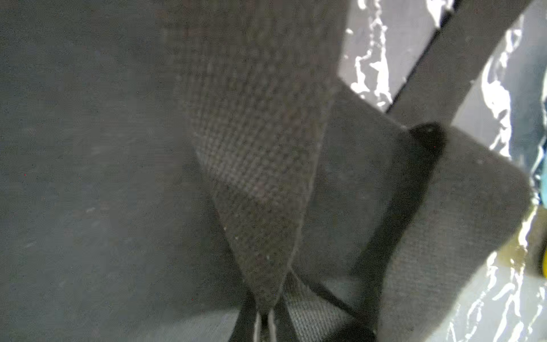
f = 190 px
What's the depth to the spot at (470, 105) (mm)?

The distance between the lens and the spot at (470, 105) is 118 mm.

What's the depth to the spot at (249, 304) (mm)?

The distance between the lens and the spot at (249, 304) is 73 mm.

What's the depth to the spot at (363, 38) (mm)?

The distance between the lens and the spot at (363, 38) is 96 mm.

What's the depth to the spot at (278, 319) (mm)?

The distance between the lens and the spot at (278, 319) is 66 mm.

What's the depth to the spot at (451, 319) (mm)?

The distance between the lens and the spot at (451, 319) is 158 mm.

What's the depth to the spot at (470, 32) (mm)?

The distance between the lens and the spot at (470, 32) is 107 mm.

